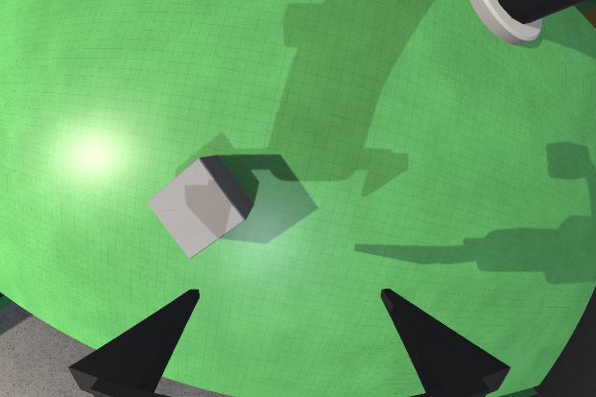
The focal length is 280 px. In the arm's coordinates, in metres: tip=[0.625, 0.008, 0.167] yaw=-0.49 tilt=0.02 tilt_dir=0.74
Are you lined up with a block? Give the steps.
Block: pixel (202, 204)
Where the gripper would land: (288, 235)
Error right in the image: about -0.050 m
Error up in the image: about 0.032 m
Image right, in the arm's axes = (cos(yaw), sin(yaw)) = (cos(-0.49), sin(-0.49)) = (0.882, -0.471)
Image up, in the arm's axes = (-sin(yaw), cos(yaw)) = (0.471, 0.882)
Move = error right * image right + error up * image up = -0.050 * (0.882, -0.471) + 0.032 * (0.471, 0.882) = (-0.029, 0.052) m
New position = tip + move = (0.625, 0.008) + (-0.029, 0.052) = (0.596, 0.060) m
Length of the move = sqrt((-0.029)^2 + 0.052^2) = 0.060 m
Lined up (within 0.02 m)? 0.060 >= 0.02, so no
